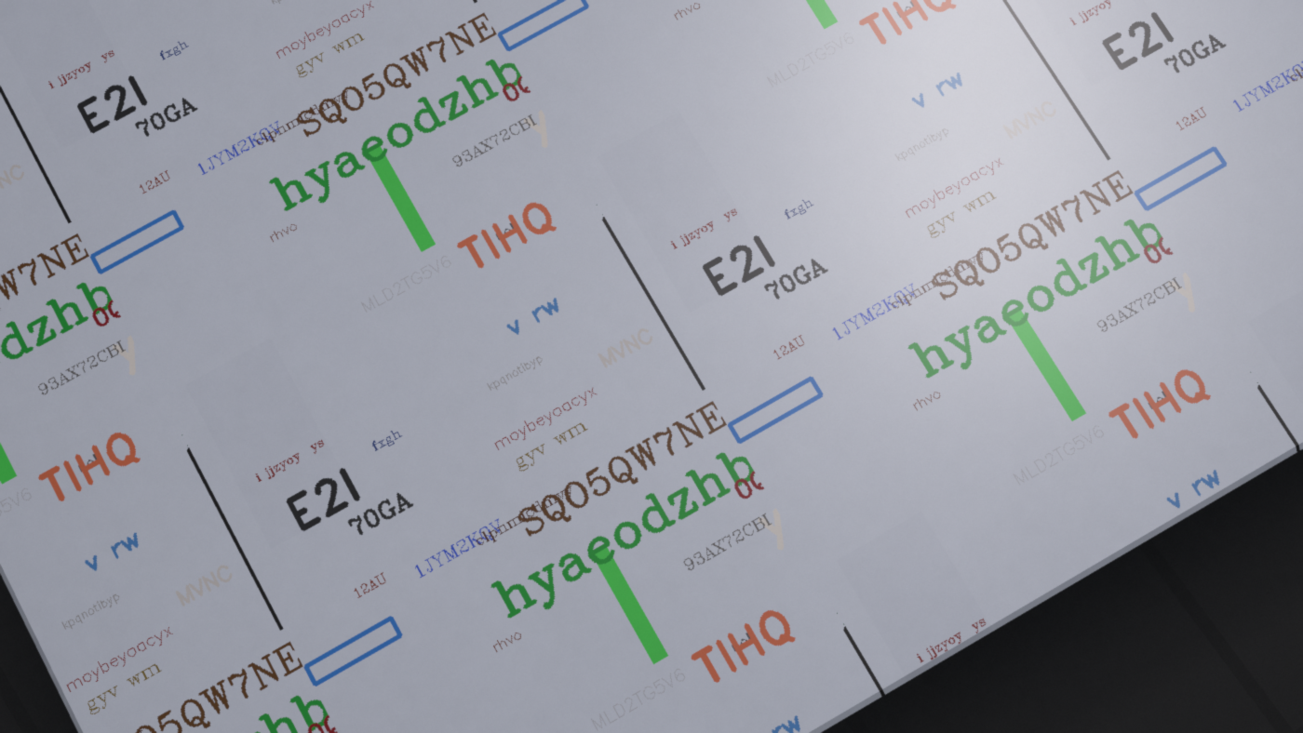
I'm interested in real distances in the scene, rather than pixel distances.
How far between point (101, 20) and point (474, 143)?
57 mm

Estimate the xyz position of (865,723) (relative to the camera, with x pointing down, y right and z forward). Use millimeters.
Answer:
(58, 35, 277)

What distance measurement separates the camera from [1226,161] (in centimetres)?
23.4

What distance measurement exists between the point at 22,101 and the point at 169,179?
0.03m

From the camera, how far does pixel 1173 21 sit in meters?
0.24

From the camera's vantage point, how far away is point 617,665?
0.22 m

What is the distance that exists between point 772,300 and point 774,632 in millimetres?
45

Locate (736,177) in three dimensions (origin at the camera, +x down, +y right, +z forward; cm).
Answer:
(-2.6, 1.2, 23.5)

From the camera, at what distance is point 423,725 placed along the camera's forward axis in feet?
0.73

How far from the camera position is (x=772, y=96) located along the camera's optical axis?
0.779 feet

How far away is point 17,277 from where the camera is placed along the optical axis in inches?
9.26

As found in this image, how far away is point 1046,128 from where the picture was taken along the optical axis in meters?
0.23

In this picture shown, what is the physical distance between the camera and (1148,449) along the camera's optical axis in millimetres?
226

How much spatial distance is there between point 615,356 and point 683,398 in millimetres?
11

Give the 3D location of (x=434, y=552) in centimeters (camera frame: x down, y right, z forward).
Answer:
(2.5, -2.9, 22.6)

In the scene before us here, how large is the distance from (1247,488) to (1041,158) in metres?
0.08

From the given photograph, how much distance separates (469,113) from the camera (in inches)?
9.37

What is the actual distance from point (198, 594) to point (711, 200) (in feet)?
0.29
